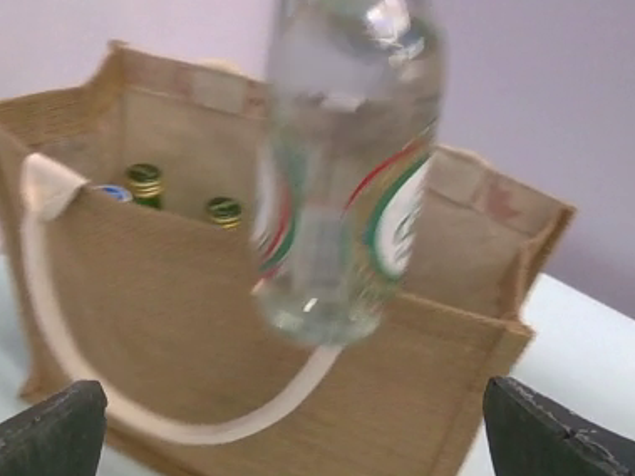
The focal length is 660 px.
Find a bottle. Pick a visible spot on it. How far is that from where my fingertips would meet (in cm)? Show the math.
Where the fingertips would meet: pixel (292, 395), depth ≈ 14.9 cm
Bottle: pixel (356, 61), depth ≈ 22.3 cm
Forward = object depth − fingertip depth = 22.3 − 14.9 = 7.4 cm
Right of the fingertips ≈ 2.1 cm
Down from the fingertips ≈ -10.5 cm
Distance = √(forward² + right² + down²) = √(7.4² + 2.1² + (-10.5)²) = 13.0 cm
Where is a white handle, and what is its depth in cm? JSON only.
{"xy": [51, 185], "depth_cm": 34.3}
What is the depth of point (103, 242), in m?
0.347
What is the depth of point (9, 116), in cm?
38.4
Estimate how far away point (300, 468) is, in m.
0.419
